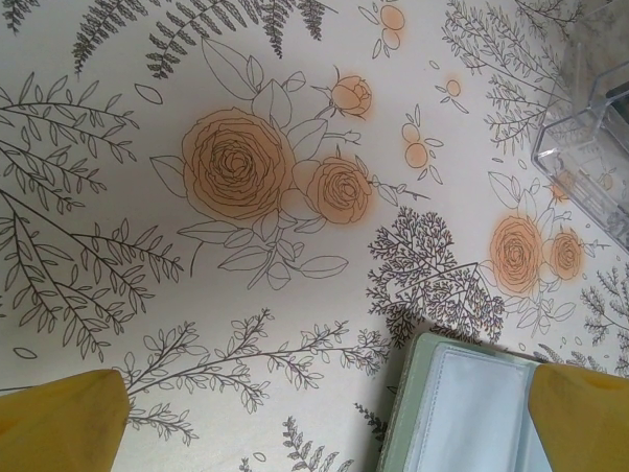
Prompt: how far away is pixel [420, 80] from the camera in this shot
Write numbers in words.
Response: Eighteen centimetres

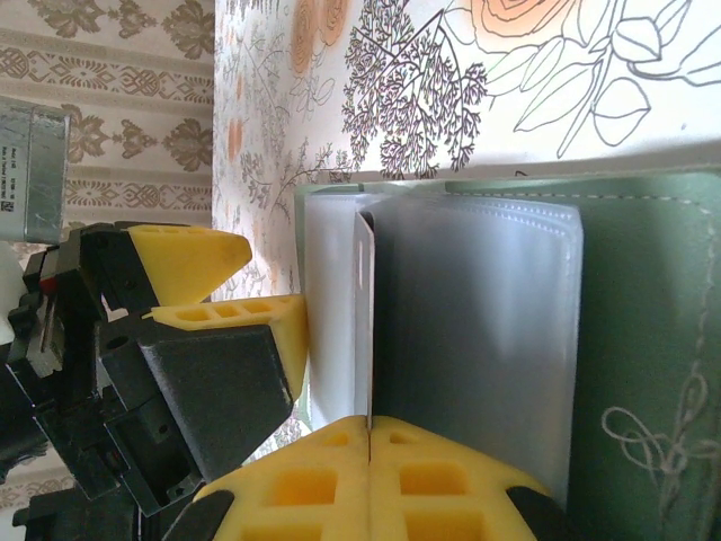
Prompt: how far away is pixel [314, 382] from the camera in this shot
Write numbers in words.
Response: Seventeen centimetres

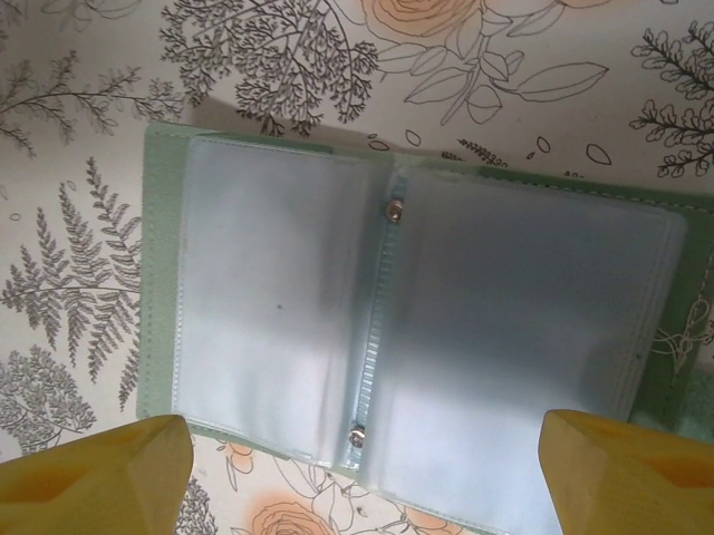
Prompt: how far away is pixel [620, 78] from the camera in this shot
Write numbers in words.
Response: Ten centimetres

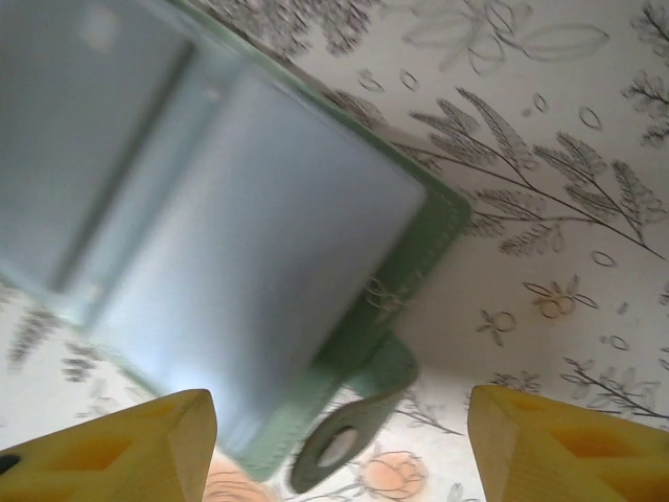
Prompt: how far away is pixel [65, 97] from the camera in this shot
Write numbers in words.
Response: Twelve centimetres

